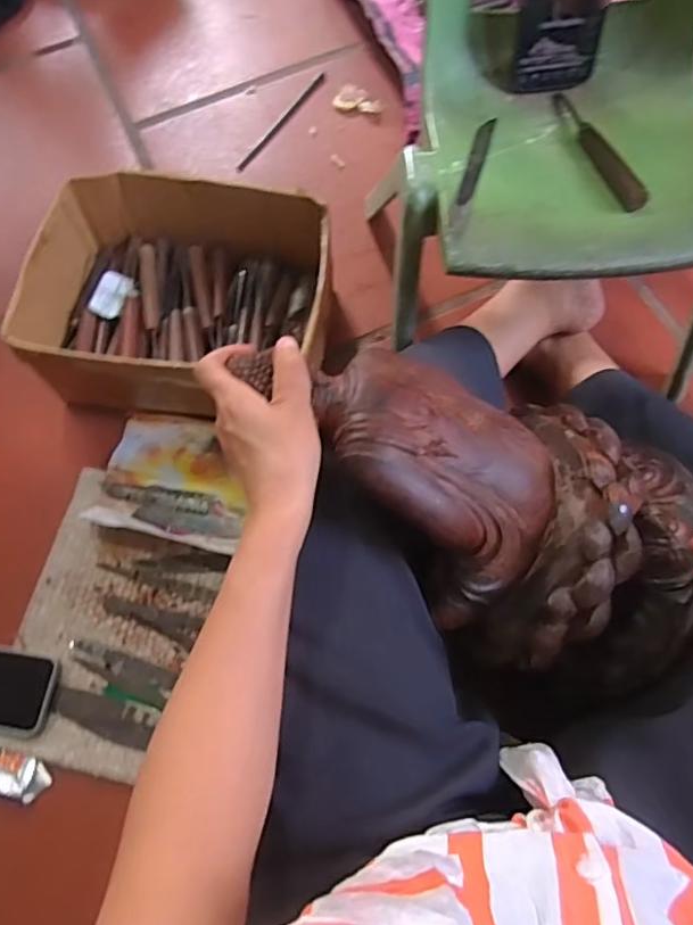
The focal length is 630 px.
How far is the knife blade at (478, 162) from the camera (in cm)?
58.8
